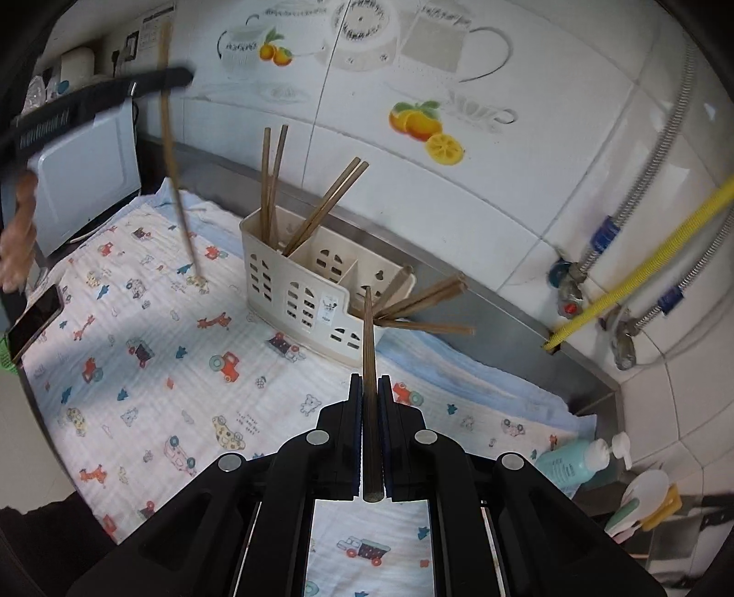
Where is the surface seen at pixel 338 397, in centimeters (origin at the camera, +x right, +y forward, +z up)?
(-3.5, 34.3, -10.7)

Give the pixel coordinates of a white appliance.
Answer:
(87, 179)

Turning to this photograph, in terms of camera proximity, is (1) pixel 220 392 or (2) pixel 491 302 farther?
(2) pixel 491 302

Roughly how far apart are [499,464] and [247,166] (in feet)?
1.68

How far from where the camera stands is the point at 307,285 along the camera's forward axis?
0.28m

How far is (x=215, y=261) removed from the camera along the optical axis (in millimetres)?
410

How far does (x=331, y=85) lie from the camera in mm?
269

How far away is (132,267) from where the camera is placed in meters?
0.35

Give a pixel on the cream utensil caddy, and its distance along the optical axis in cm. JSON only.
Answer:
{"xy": [303, 294], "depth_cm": 29.3}

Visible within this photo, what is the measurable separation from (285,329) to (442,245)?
9.48 inches

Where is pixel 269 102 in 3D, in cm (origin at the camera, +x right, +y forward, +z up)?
(-14.2, 31.1, 30.8)

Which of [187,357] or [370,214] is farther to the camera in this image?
[370,214]

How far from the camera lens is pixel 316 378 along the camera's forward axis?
349 mm

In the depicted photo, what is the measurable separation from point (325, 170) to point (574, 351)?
18.41 inches

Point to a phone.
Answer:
[32, 321]

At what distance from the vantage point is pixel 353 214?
0.39 m

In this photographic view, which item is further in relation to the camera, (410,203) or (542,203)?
(410,203)

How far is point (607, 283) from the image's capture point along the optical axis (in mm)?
273

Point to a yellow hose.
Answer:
[642, 271]

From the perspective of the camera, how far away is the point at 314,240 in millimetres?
320

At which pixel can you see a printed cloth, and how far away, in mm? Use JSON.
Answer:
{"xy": [151, 349], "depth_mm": 297}

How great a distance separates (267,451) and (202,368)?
13.2 centimetres

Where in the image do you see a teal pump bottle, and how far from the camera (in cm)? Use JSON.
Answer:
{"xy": [573, 464], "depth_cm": 27.2}
